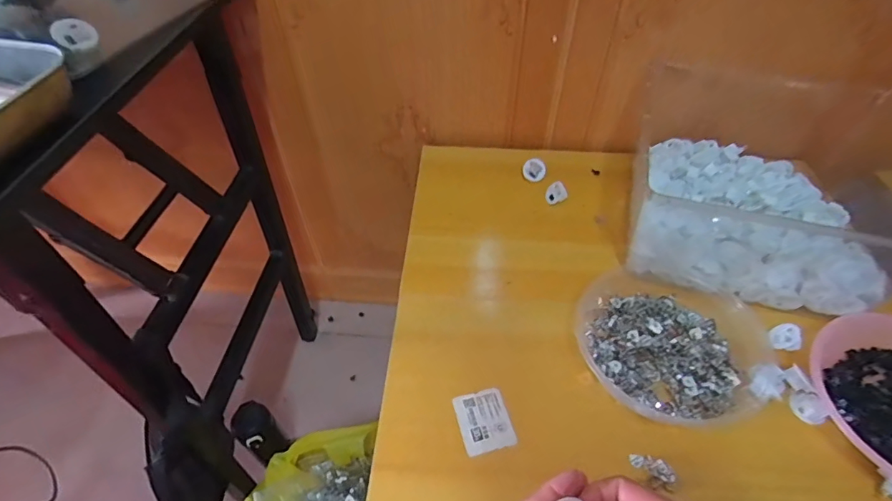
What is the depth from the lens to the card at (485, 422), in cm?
46.0
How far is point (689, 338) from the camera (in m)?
0.474
